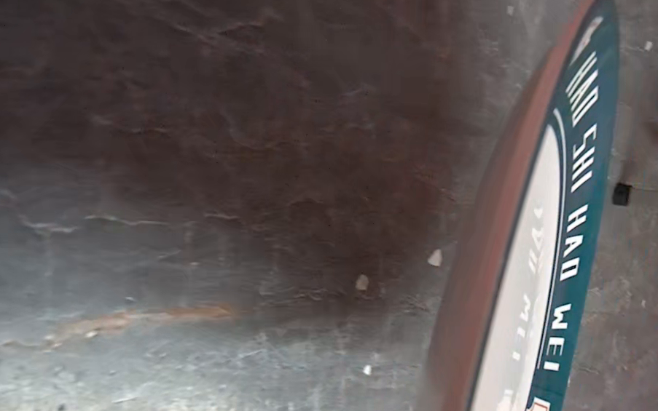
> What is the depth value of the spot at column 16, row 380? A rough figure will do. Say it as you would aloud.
fifteen centimetres
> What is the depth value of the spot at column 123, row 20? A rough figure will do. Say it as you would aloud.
fifteen centimetres
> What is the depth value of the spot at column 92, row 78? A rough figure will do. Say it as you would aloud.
fifteen centimetres
